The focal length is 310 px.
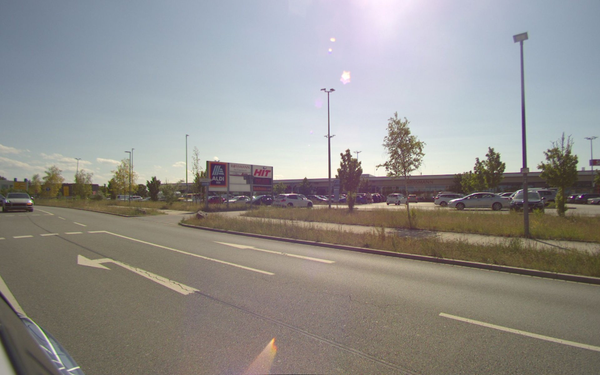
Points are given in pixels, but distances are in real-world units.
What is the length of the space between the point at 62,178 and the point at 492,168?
81.3 m

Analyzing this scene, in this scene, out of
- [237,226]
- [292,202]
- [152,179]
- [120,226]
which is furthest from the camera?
[152,179]

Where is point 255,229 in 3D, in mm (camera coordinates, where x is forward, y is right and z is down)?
(13020, -1674, 1742)

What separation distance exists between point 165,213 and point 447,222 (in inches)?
944

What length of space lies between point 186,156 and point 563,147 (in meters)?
43.9

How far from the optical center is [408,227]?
14036mm

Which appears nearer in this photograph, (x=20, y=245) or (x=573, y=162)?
(x=20, y=245)

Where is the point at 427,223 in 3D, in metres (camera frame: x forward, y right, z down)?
(14.11, 5.95, 1.64)

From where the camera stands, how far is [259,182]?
33.4m

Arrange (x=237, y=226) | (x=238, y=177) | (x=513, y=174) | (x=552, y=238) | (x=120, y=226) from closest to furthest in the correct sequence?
1. (x=552, y=238)
2. (x=237, y=226)
3. (x=120, y=226)
4. (x=238, y=177)
5. (x=513, y=174)

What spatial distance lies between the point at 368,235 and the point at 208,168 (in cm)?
2123

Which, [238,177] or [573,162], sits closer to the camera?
[573,162]

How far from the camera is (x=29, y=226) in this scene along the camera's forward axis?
1539cm

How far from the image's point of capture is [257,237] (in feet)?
38.6

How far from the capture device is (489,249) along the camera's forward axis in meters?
8.59

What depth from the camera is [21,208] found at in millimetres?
27342

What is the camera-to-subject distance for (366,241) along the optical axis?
11250 millimetres

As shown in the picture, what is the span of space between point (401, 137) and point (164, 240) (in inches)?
478

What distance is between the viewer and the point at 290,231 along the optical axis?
1187 centimetres

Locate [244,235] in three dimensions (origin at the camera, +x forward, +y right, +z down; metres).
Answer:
(12.26, -1.99, 1.87)

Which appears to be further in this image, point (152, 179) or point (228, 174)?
point (152, 179)

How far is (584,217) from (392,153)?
32.5 feet

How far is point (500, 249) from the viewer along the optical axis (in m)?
8.79
